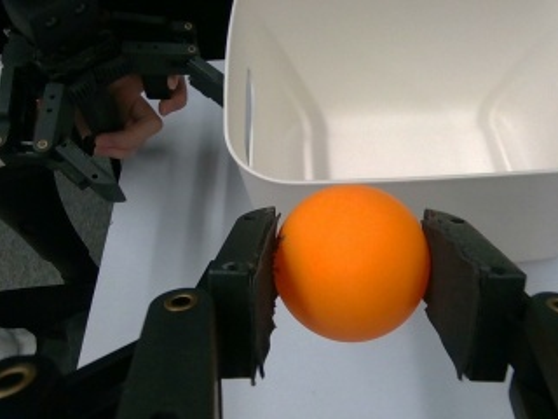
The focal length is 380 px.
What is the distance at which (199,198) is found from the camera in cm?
34.7

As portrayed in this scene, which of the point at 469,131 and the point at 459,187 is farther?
the point at 469,131

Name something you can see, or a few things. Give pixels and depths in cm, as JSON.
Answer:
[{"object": "white bin", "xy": [455, 178], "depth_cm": 16.9}, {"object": "orange ball", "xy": [353, 262], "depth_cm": 8.2}]

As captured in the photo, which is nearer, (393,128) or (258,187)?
(258,187)

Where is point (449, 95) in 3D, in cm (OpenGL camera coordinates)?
(16.4, 11.0, -35.2)

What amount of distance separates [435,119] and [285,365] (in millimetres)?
267

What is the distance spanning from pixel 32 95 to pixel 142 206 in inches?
5.03

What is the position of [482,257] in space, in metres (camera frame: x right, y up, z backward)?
(0.040, -0.009, -0.071)

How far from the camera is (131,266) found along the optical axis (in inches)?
12.64

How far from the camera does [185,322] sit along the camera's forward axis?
0.064 m

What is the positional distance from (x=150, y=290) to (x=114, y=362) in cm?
25.4

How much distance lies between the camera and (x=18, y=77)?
0.236m

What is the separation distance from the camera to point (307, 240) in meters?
0.088

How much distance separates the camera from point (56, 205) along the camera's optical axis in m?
0.461

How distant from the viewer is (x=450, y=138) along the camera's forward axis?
1.156 ft

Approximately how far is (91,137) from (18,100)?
8.2 centimetres

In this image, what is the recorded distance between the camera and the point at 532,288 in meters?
0.278

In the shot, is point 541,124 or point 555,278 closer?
point 555,278
